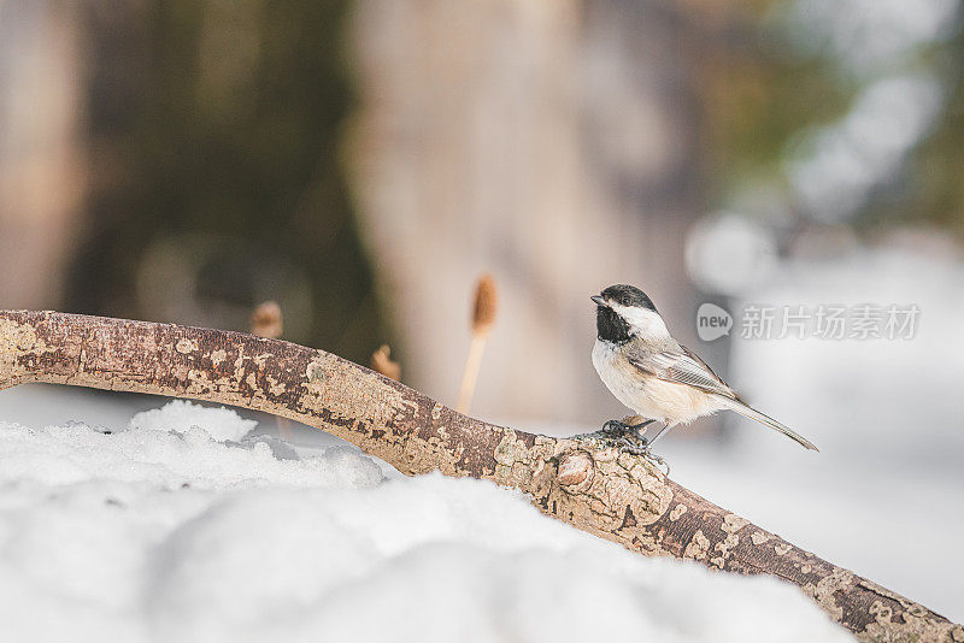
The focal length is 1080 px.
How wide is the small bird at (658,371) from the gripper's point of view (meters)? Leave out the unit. 0.056
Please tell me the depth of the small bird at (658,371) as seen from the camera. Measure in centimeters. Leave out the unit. 52.3
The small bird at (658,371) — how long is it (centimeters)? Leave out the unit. 13.0
